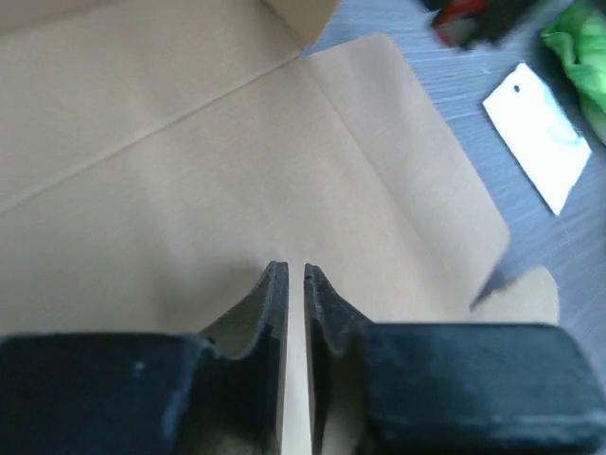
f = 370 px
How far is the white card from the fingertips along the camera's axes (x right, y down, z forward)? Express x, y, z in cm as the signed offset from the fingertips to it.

[20.9, -8.2, 15.5]

